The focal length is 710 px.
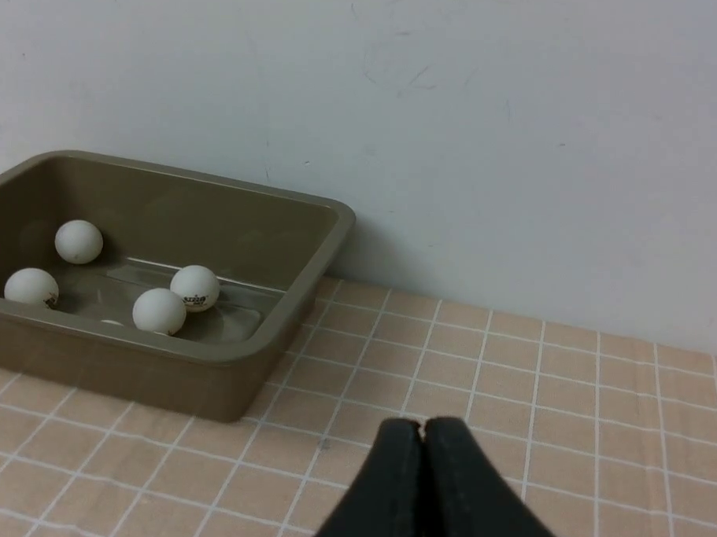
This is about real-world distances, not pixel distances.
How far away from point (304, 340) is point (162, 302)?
0.118 meters

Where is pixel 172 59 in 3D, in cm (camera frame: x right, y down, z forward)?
(-15.5, -17.6, 61.6)

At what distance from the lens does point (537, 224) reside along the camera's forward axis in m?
0.594

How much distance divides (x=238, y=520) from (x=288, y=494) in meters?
0.036

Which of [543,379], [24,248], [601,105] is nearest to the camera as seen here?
[601,105]

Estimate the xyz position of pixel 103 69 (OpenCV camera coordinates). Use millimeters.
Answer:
(-221, -173, 643)

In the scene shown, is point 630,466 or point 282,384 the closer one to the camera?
point 630,466

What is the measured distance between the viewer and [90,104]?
26.31 inches

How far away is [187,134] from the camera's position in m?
0.652

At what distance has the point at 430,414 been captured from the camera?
531mm

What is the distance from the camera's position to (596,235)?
583 millimetres

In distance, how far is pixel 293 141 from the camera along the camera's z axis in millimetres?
624

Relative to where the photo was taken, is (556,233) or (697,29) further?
(556,233)

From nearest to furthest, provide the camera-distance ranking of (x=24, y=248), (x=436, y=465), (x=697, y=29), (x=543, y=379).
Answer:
1. (x=436, y=465)
2. (x=697, y=29)
3. (x=543, y=379)
4. (x=24, y=248)

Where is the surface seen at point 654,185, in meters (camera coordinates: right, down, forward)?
(0.230, -0.064, 0.547)

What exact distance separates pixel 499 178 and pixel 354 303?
0.172 metres

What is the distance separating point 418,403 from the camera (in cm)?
54.0

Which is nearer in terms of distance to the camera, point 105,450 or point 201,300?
point 105,450

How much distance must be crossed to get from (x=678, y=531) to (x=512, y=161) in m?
0.296

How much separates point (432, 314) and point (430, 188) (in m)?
0.114

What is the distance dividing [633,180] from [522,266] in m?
0.121

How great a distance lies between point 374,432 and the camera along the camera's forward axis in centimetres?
51.5

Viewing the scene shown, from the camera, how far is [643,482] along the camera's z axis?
1.585 feet
